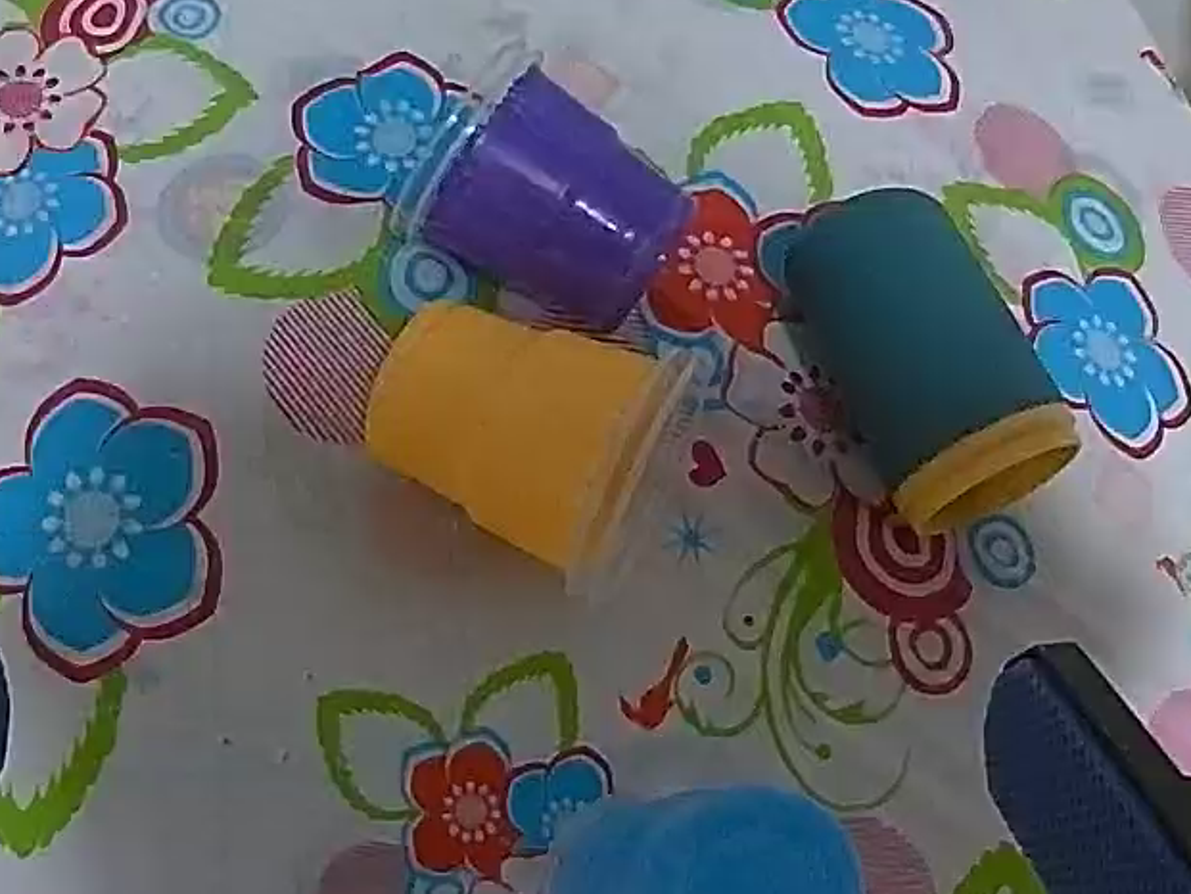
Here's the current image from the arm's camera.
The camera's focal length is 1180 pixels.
[request] Is the purple cup at <536, 198> narrow enough for a 5.2 cm grip? (Y/N)
[reply] N
[request] Which way, up or down in the image, would the orange cup at <526, 424> have to slide to end up at the purple cup at <536, 198>?
[reply] up
[request] Quick one: the orange cup at <526, 424> wider than 10 cm? (Y/N)
[reply] N
